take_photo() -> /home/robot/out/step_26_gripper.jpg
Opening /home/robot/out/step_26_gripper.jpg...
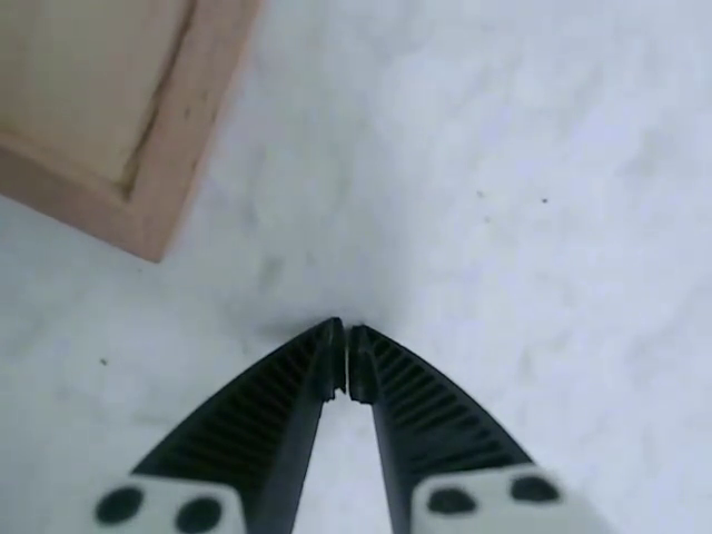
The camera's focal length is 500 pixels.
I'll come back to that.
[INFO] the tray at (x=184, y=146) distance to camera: 94 mm.
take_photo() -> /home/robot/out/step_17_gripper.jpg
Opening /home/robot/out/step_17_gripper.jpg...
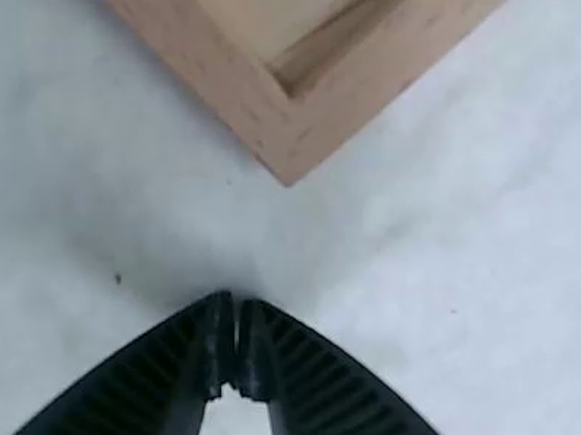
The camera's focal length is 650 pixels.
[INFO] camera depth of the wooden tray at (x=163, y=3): 87 mm.
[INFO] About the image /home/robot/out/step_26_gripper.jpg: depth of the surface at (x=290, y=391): 99 mm.
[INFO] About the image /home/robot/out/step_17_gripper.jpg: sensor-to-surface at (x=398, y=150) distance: 105 mm.
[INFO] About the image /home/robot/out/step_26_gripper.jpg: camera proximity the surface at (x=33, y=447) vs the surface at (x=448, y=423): The surface at (x=448, y=423).
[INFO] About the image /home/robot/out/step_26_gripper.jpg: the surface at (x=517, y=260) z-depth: 110 mm.
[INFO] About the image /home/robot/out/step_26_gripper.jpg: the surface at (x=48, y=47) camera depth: 94 mm.
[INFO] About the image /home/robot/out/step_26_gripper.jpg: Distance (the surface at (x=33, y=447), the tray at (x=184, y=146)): 94 mm.
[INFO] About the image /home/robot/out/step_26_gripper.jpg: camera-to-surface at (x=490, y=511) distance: 72 mm.
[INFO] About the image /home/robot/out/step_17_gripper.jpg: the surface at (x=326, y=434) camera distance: 89 mm.
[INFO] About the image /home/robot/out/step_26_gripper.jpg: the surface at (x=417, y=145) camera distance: 101 mm.
